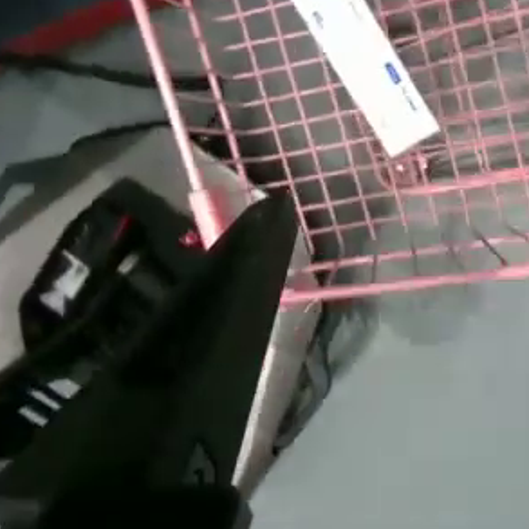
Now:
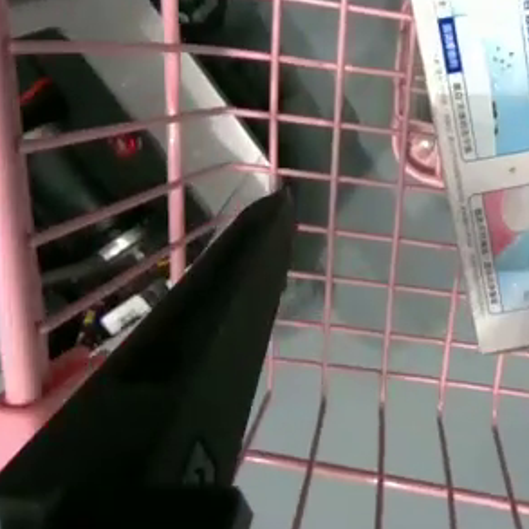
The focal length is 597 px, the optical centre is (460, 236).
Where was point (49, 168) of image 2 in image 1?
[141, 280]
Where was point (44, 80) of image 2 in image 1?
[125, 217]
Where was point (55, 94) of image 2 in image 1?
[135, 224]
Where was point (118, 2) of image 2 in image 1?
[159, 143]
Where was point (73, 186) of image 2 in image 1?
[163, 289]
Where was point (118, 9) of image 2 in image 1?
[160, 148]
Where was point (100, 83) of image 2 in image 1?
[162, 203]
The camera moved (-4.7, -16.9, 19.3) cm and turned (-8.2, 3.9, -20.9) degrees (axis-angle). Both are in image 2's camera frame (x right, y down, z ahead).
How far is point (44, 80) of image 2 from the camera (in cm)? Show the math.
Match in image 1: (125, 217)
Lens distortion: small
With the camera's turn undone = (125, 217) rotated by (8.2, -3.9, 20.9) degrees = (106, -6)
Shift in y = -6 - 80 = -86 px
Pixels from centre = -6 - 236 = -242 px
Depth = (focal length * move down - pixels from centre * move ahead) / shift = (597 * (-16.9) - (-242) * 19.3) / (-86) = (-10089.3 - (-4670.6)) / (-86) = -5418.7 / (-86) = 63.0 cm
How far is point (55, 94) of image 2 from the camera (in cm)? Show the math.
Match in image 1: (135, 224)
Lens distortion: small
With the camera's turn undone = (135, 224) rotated by (8.2, -3.9, 20.9) degrees = (115, 6)
Shift in y = 6 - 94 = -88 px
Pixels from centre = 6 - 236 = -230 px
Depth = (focal length * move down - pixels from centre * move ahead) / shift = (597 * (-16.9) - (-230) * 19.3) / (-88) = (-10089.3 - (-4439)) / (-88) = -5650.3 / (-88) = 64.2 cm
